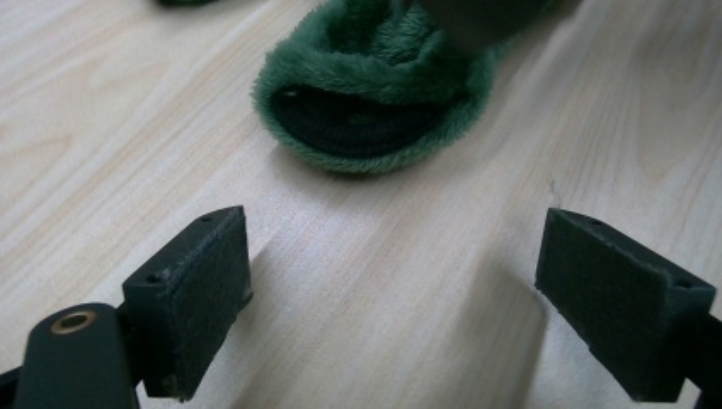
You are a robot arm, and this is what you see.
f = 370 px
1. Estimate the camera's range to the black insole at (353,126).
~108 millimeters
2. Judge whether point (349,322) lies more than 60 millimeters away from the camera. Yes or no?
yes
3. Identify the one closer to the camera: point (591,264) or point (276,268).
point (591,264)
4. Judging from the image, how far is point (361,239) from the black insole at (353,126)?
~33 millimeters
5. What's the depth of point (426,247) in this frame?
~110 millimeters
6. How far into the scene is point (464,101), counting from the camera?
~104 millimeters
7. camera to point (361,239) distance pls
~110 millimeters
